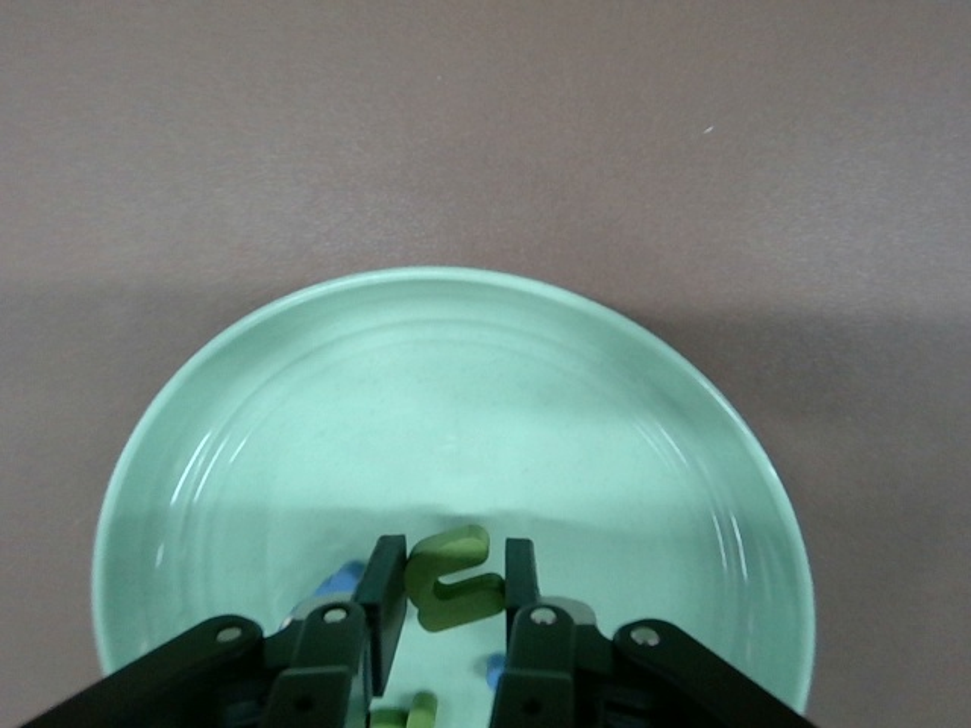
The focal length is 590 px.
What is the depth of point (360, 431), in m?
0.178
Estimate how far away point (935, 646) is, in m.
0.180
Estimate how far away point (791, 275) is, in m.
0.168
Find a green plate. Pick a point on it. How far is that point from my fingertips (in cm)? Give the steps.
Where the fingertips would meet: pixel (453, 592), depth ≈ 16.4 cm
Green plate: pixel (419, 402), depth ≈ 17.5 cm
Forward = object depth − fingertip depth = 17.5 − 16.4 = 1.1 cm
Right of the fingertips ≈ -1.1 cm
Down from the fingertips ≈ -5.3 cm
Distance = √(forward² + right² + down²) = √(1.1² + (-1.1)² + (-5.3)²) = 5.5 cm
